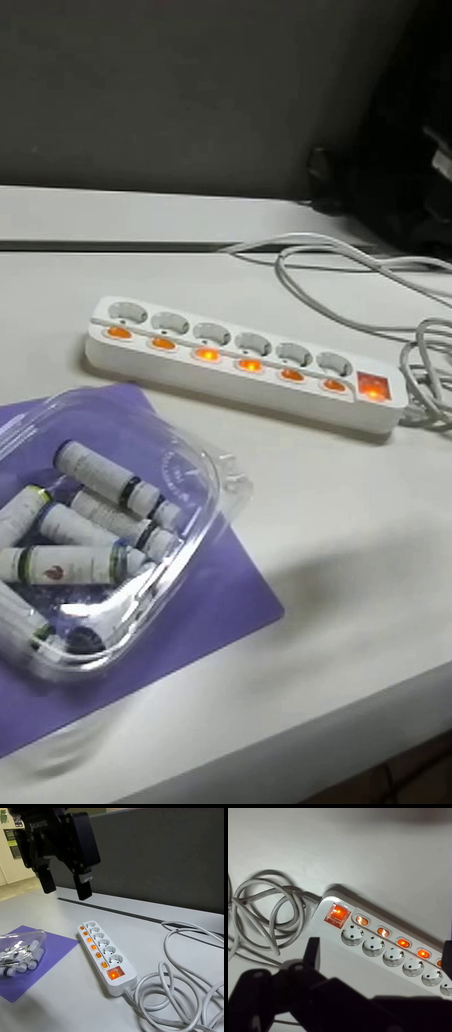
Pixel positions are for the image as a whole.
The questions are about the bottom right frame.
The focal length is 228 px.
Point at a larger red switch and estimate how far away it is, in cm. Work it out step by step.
Location: (338, 913)
Opposite edges: (332, 925), (343, 906)
Apparent size = √((343 − 332)² + (925 − 906)²) = 22 px
Real size ≈ 3.7 cm
Distance from the camera = focal length × real size / apparent size = 228 × 3.7 / 22 = 38.3 cm
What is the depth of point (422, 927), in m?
0.42
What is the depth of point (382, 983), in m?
0.47
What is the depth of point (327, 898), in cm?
36.6
